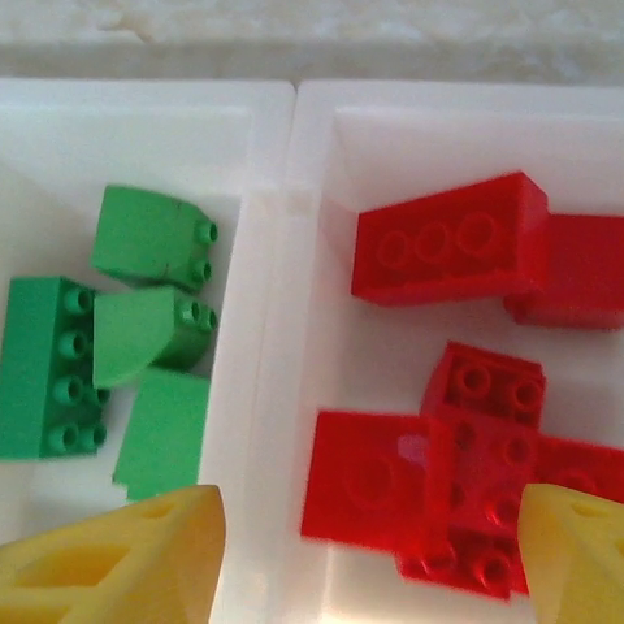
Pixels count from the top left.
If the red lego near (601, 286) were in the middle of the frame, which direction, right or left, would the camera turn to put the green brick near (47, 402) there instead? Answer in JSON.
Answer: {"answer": "left"}
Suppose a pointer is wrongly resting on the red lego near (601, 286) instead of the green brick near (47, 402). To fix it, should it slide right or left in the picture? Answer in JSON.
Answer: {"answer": "left"}
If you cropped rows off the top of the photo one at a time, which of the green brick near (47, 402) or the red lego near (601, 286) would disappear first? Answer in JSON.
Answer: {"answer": "the red lego"}
